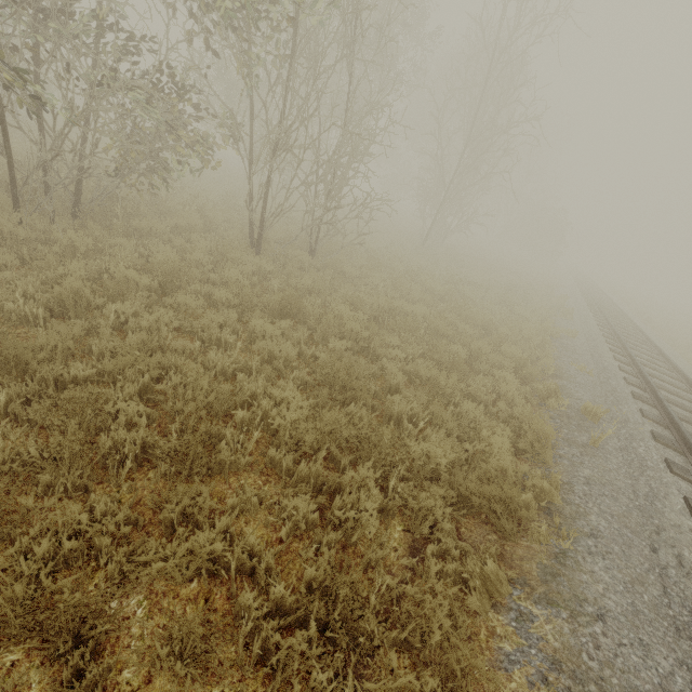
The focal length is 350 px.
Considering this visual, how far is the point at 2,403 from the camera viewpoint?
3.29 metres

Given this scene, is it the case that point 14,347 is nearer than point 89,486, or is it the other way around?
point 89,486

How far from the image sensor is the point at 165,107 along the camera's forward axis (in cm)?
755

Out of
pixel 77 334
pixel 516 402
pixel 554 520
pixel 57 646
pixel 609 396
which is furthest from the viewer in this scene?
pixel 609 396

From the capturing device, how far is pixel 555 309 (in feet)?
49.7

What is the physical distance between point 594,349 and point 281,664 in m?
11.9

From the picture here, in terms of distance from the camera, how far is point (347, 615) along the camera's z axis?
8.34 feet

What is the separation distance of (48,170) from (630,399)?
1244cm

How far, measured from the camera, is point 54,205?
7.59 metres

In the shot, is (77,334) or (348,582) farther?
(77,334)

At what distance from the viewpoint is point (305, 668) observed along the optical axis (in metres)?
2.37

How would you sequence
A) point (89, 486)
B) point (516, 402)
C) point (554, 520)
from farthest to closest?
point (516, 402), point (554, 520), point (89, 486)

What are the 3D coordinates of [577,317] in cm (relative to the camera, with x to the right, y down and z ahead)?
(1029, -127, 1534)

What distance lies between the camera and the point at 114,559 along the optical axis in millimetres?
2412

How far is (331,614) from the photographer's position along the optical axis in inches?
103

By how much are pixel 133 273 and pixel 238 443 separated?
11.4 feet

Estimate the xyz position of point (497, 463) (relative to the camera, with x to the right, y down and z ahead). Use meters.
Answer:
(1.84, 1.42, 4.18)

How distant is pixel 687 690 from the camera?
2604mm

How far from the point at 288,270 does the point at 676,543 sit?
8390mm

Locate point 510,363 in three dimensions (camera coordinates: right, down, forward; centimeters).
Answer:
(360, 39, 755)

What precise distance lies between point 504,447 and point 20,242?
319 inches

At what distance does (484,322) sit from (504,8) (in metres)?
14.3
